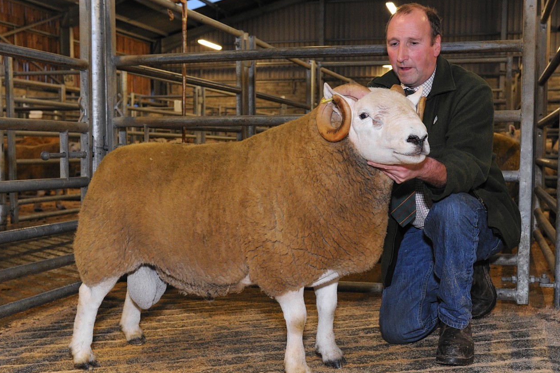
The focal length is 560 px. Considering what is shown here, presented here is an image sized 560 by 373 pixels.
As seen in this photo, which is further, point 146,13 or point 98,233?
point 146,13

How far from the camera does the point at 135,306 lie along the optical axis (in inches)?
109

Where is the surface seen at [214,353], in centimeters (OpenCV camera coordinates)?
(-30, 76, 252)

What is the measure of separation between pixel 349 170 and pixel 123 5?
17061 mm

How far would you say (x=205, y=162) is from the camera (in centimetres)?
249

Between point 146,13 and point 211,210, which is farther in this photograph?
point 146,13

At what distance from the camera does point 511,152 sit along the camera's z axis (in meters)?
5.50

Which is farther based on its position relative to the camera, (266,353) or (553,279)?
(553,279)

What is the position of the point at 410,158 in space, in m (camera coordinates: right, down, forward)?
(0.45, -0.10, 1.92)

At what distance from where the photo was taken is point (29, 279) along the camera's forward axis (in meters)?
4.17

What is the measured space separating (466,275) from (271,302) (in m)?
1.33

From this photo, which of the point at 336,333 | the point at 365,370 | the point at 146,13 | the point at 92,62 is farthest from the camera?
the point at 146,13

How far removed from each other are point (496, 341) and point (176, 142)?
178 cm

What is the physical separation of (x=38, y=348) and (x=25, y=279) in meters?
1.76

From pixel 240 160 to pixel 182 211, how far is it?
13.1 inches

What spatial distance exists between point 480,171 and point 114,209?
1591mm

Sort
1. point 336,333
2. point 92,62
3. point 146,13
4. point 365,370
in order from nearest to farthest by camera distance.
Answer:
point 365,370, point 336,333, point 92,62, point 146,13

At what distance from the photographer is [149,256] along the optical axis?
2.51 metres

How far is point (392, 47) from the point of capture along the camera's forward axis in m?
2.58

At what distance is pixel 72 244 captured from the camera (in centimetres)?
549

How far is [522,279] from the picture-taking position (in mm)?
3116

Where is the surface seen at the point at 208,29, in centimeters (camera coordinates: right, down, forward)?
(-275, -601, 2149)

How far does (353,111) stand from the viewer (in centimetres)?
210
